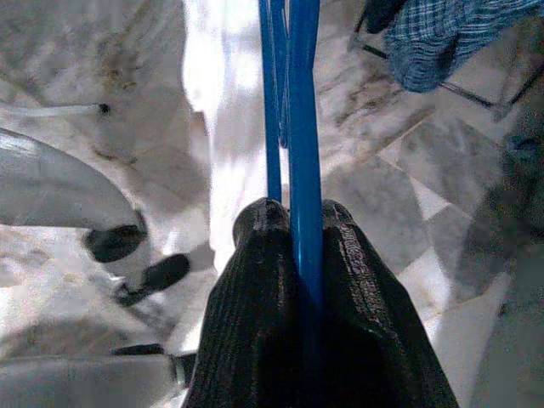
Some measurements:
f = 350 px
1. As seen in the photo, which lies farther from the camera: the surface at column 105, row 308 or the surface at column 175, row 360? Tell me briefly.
It's the surface at column 105, row 308.
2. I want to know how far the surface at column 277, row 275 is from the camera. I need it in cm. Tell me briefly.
About 6.1 cm.
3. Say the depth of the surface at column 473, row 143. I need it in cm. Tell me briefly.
The camera is 96.8 cm from the surface at column 473, row 143.
